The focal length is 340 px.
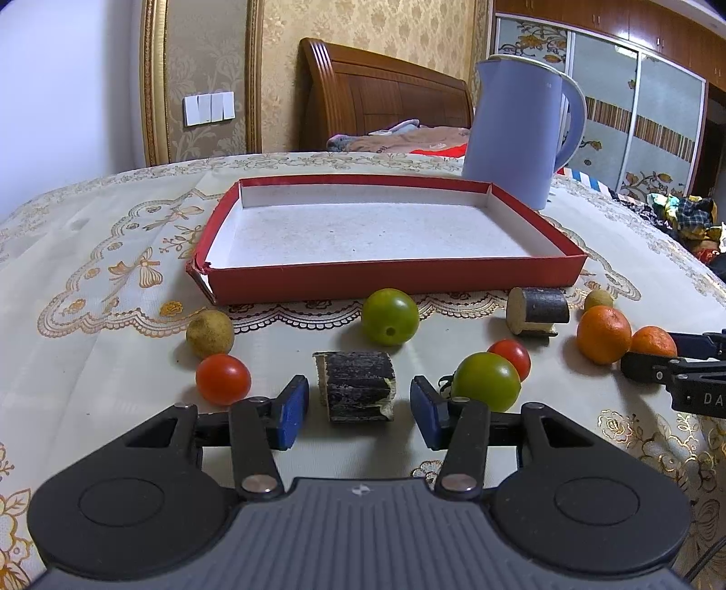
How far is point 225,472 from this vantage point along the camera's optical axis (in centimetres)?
12.7

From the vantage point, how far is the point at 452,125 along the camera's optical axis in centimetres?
206.8

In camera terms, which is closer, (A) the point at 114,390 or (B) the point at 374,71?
(A) the point at 114,390

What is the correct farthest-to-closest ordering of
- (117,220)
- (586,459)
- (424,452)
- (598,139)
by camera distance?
(598,139), (117,220), (424,452), (586,459)

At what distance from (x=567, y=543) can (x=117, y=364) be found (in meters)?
0.224

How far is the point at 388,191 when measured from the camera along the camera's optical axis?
390mm

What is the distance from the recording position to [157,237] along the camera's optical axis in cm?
29.2

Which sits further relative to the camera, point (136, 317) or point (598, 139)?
point (598, 139)

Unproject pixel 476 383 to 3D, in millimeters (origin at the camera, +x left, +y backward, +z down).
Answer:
(-55, -151, 39)

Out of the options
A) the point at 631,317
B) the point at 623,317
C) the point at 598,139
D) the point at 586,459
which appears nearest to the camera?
the point at 586,459

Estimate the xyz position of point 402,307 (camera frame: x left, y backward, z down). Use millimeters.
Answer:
(-24, -193, 3)

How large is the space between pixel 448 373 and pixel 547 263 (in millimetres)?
141

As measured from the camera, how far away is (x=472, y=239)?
336 millimetres

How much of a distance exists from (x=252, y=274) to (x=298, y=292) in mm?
34

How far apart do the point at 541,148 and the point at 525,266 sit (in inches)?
11.76

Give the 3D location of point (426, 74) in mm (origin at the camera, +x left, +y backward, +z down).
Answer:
(-402, -1693, -1373)

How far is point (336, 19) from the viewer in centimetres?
108.0

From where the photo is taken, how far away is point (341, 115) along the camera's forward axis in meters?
1.191

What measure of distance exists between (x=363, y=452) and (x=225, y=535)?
0.108 metres

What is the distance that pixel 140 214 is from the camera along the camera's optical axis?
0.358 m

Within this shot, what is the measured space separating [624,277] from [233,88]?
1099 millimetres

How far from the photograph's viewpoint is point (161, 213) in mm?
362

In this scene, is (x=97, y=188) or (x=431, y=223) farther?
(x=97, y=188)
